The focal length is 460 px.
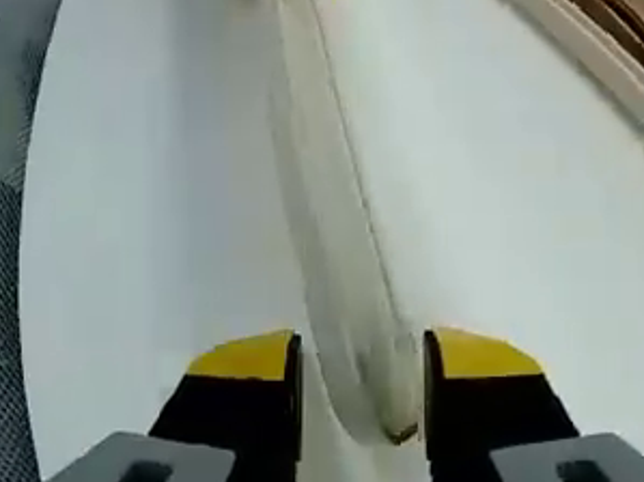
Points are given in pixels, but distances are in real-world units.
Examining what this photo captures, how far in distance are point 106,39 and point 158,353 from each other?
0.171 metres

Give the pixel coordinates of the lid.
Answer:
(322, 147)

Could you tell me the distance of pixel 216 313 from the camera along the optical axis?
0.144 metres

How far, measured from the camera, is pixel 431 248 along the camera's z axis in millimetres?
138

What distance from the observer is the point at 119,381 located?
0.140 meters

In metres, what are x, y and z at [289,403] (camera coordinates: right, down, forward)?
(-0.007, 0.032, 0.085)

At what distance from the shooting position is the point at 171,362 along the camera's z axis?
14.0 cm

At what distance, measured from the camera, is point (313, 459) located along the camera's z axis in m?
0.122

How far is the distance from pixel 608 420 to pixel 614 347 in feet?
0.075

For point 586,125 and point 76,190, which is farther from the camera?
point 76,190

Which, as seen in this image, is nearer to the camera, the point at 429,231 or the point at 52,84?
the point at 429,231

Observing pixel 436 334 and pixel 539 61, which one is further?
pixel 539 61

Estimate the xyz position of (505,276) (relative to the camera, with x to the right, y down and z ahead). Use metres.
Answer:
(0.054, 0.013, 0.130)

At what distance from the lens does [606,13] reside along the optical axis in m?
0.142

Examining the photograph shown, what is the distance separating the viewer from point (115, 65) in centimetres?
20.0

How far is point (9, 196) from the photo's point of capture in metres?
0.211

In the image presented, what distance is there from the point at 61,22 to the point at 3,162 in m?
0.097

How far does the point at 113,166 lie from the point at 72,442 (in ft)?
0.367
